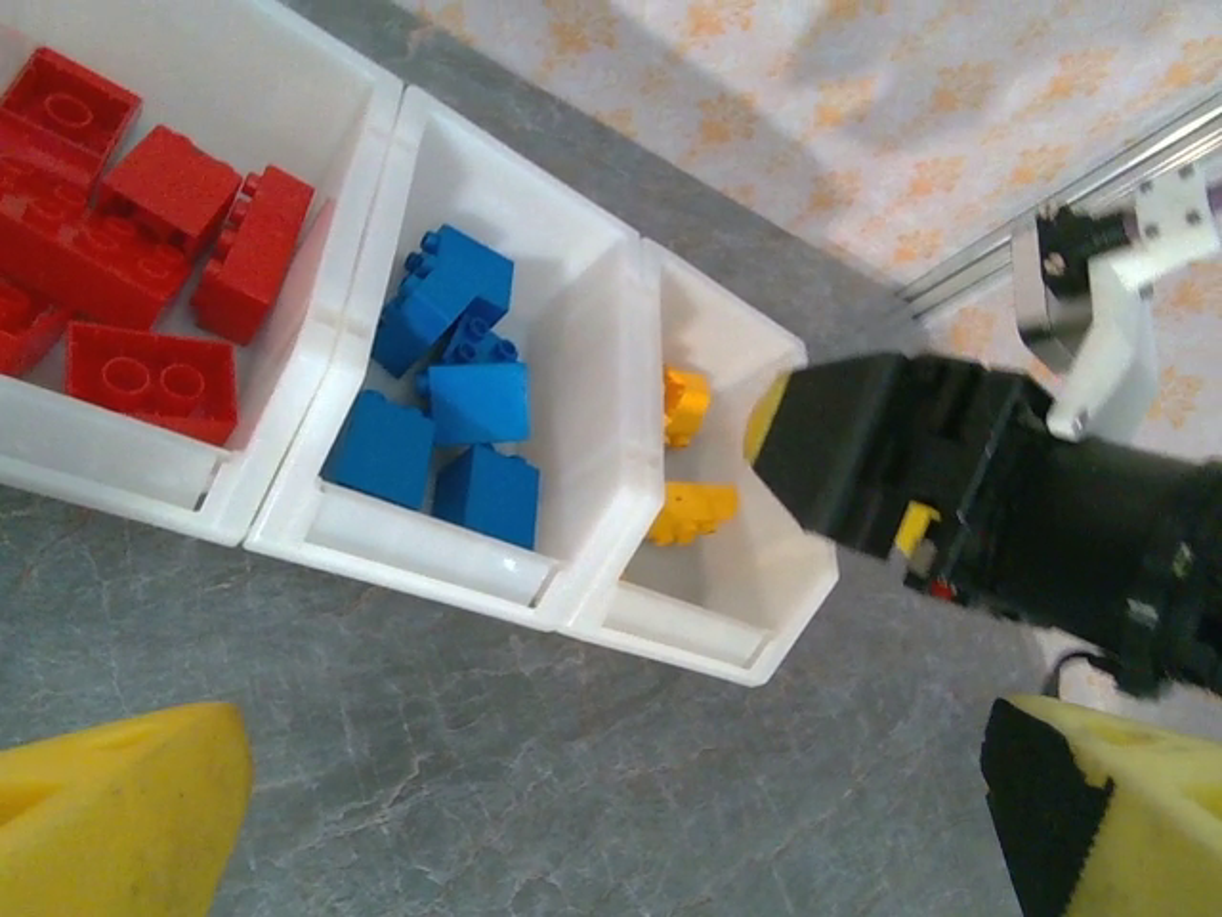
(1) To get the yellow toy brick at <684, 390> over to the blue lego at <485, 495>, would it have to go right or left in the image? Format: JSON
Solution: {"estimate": "left"}
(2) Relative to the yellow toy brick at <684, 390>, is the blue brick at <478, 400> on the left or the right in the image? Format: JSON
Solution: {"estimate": "left"}
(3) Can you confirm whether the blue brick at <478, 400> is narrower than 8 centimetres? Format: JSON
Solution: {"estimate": true}
